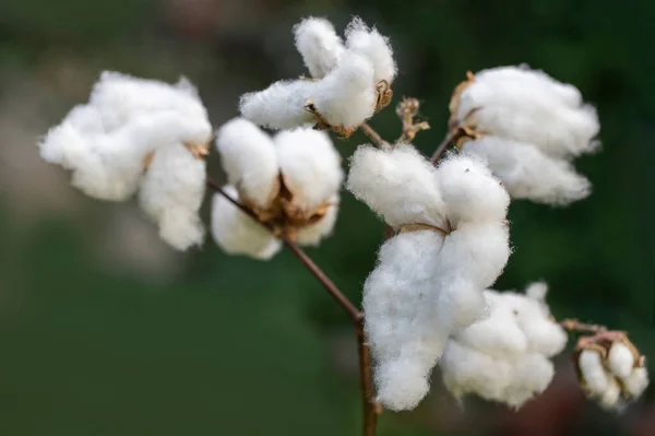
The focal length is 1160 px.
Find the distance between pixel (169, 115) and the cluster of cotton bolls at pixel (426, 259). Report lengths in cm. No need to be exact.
The segment joining pixel (169, 115) and the cluster of cotton bolls at pixel (426, 259) has a length of 17 cm.
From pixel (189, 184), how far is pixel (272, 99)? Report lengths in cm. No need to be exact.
Taking depth into account, pixel (189, 184) and pixel (272, 99) are 11 cm apart.
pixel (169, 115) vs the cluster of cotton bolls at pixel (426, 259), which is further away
Between the cluster of cotton bolls at pixel (426, 259) and pixel (169, 115), the one that lies farther from the camera is pixel (169, 115).
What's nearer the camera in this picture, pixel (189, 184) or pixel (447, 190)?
Of pixel (189, 184) and pixel (447, 190), the camera is closer to pixel (447, 190).
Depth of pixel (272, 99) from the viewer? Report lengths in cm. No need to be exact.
The camera sees pixel (272, 99) at a depth of 41 cm.
